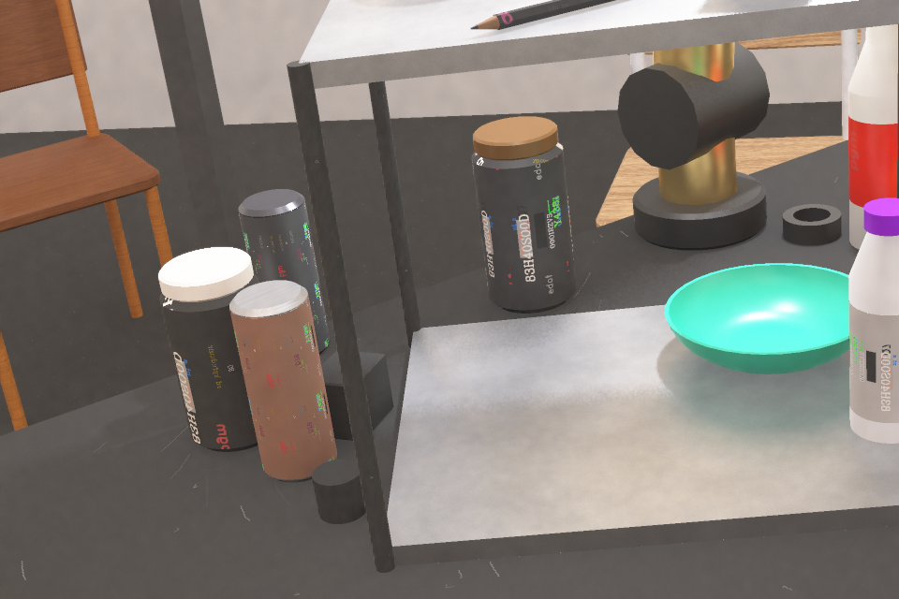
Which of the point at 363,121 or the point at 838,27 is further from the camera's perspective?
the point at 363,121

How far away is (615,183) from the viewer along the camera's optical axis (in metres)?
2.555

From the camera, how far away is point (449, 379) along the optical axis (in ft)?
3.504

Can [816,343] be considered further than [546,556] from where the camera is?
Yes

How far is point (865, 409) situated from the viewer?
912 millimetres

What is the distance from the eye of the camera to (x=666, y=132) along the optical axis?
123.3 centimetres

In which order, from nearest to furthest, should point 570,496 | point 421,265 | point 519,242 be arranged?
point 570,496 → point 519,242 → point 421,265

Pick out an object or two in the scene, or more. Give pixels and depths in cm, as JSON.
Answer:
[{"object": "jar", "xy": [523, 213], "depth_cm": 114.5}, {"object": "bowl", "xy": [763, 317], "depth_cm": 108.4}]

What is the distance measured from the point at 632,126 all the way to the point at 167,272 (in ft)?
1.515

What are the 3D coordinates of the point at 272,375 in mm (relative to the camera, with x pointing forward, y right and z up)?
(950, -118, -51)

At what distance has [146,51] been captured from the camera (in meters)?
4.784

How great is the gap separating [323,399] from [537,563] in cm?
20.1

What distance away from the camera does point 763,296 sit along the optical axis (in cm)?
109.4

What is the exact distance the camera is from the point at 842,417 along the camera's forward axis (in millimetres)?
948

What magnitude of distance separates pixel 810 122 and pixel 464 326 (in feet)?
10.426

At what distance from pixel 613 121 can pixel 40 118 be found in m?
2.049

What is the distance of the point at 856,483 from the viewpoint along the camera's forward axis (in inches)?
34.52

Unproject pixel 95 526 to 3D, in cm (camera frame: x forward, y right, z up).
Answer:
(97.0, -24.1, -15.4)
